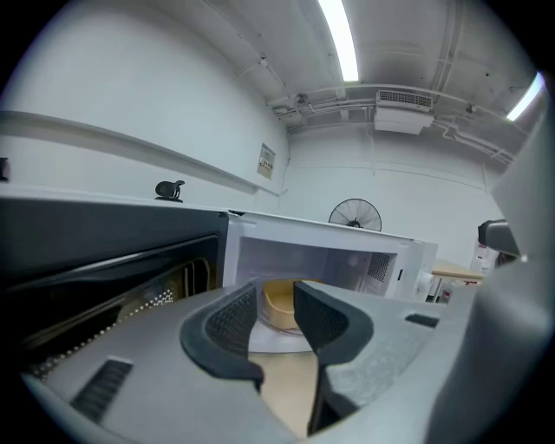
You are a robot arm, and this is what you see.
Quick one: depth of the spot at 276,122?
Answer: 2.35 m
Quick one: depth of the spot at 286,127?
Answer: 2.71 m
Quick one: depth of the spot at 281,189?
Answer: 2.96 m
Quick one: depth of the spot at 199,127?
Answer: 1.17 m
